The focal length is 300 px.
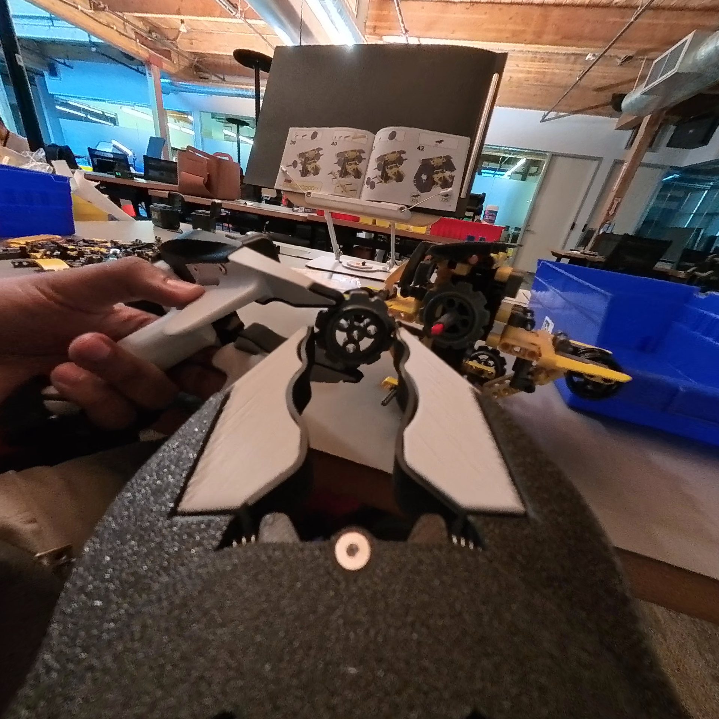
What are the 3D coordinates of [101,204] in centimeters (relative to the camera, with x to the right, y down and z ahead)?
(-69.2, -41.6, 81.0)

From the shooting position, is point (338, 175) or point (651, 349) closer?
point (651, 349)

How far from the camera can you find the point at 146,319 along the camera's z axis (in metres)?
0.185

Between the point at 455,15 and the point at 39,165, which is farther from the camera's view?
the point at 455,15

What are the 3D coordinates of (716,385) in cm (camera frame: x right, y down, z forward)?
(40.9, 3.0, 34.6)

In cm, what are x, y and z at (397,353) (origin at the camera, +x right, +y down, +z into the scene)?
(1.6, -0.2, 12.6)

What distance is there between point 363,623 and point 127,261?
184mm

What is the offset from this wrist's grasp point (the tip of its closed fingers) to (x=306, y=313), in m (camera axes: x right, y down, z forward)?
(-0.070, -0.046, 0.247)

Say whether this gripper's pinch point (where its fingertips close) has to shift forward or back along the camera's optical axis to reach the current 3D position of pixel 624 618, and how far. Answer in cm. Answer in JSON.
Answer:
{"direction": "back", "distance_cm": 10.5}

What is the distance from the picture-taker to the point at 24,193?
51.6 centimetres

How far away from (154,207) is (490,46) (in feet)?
19.345

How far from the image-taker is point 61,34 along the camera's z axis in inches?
193.78

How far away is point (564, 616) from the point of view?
45 mm

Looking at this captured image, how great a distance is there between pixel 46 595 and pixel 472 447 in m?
0.252

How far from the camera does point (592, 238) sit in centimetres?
490.7

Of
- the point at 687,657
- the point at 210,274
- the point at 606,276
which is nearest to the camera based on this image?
the point at 210,274

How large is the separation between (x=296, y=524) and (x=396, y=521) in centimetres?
9.7

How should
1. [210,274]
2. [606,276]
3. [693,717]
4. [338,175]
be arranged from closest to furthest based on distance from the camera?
[210,274], [606,276], [338,175], [693,717]

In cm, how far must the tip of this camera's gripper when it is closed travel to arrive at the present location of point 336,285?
42.3

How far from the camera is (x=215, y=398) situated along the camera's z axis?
0.299 feet

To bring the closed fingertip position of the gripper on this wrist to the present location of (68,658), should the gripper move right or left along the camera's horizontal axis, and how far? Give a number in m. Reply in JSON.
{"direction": "left", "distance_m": 0.042}

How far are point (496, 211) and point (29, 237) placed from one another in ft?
7.252

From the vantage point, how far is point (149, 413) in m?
0.171

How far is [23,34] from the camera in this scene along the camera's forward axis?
15.783ft

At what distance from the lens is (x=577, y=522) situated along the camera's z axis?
60mm

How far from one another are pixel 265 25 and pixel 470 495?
646.0cm

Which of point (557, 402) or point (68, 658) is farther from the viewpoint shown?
point (557, 402)
